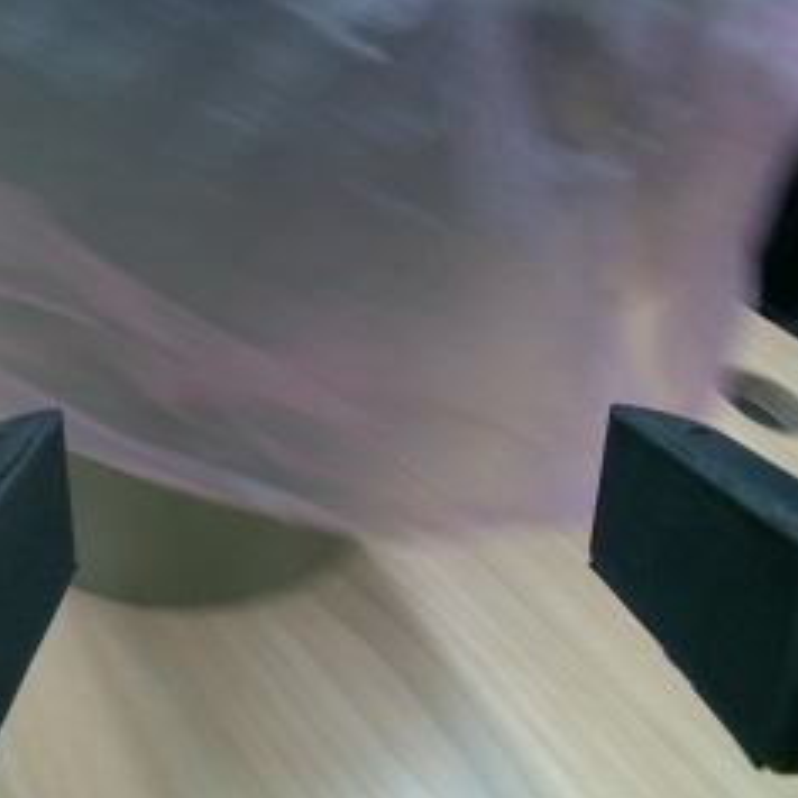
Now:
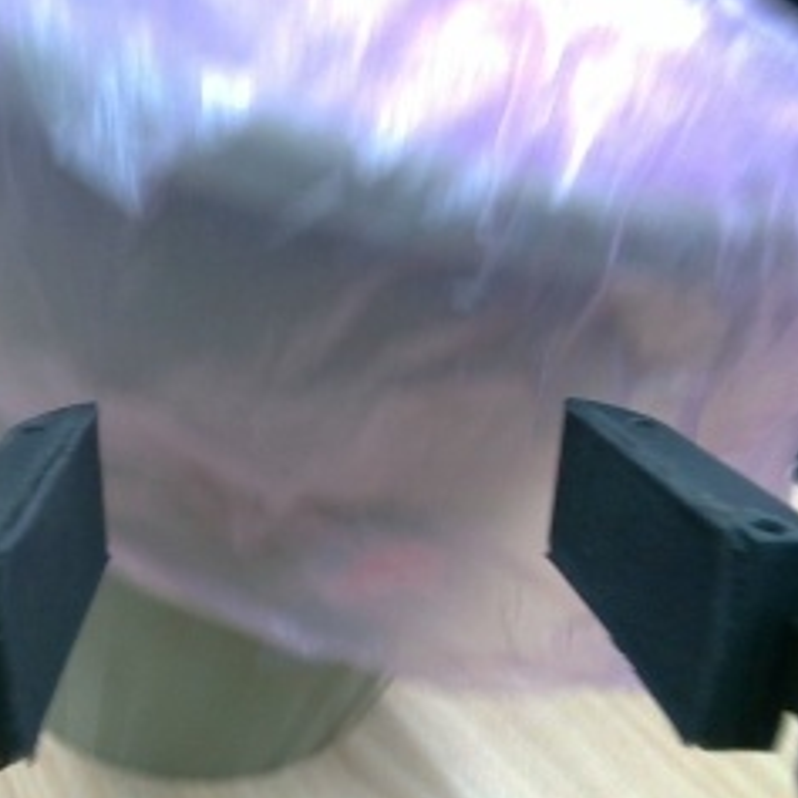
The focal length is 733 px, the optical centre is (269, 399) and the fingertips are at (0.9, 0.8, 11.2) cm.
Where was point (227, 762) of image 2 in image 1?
[197, 591]
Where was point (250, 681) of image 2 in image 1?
[217, 526]
